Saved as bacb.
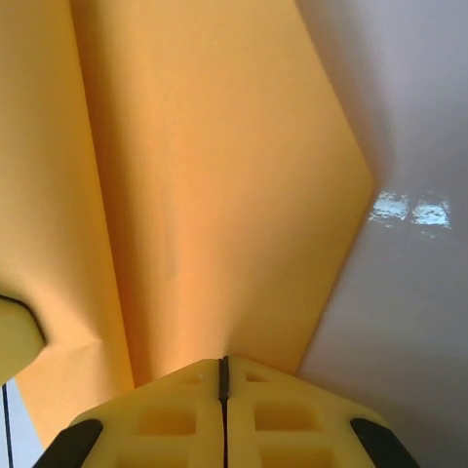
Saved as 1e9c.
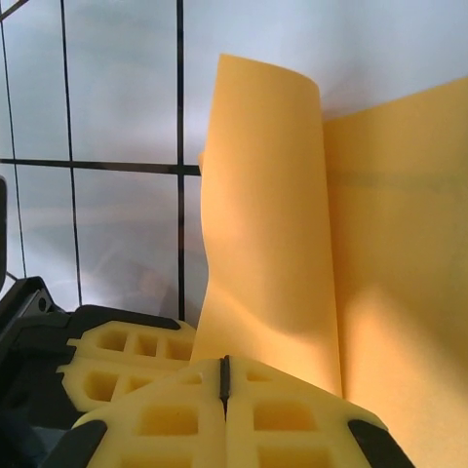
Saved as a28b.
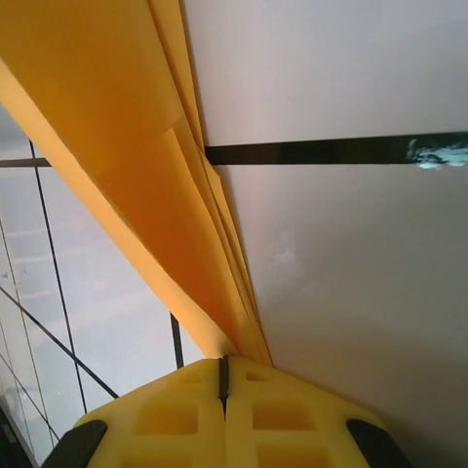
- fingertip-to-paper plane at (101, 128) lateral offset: Left by 2.4cm
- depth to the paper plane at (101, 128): 7.4cm
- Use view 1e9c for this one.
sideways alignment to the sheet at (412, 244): Right by 4.6cm
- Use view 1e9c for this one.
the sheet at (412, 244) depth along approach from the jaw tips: 1.6cm
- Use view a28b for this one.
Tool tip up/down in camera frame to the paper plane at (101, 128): Up
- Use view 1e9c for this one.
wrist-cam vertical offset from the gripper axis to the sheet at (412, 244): Up by 2.9cm
